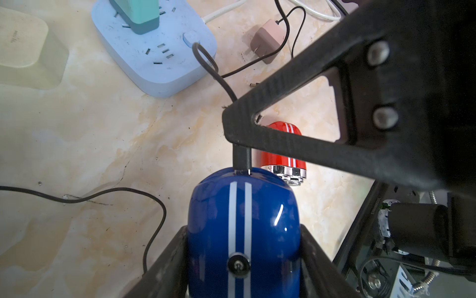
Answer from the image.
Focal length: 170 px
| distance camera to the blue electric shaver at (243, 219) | 71 millimetres |
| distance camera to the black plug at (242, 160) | 84 millimetres |
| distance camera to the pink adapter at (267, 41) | 230 millimetres |
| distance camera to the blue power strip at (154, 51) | 160 millimetres |
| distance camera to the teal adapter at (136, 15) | 140 millimetres |
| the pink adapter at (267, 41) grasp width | 35 millimetres |
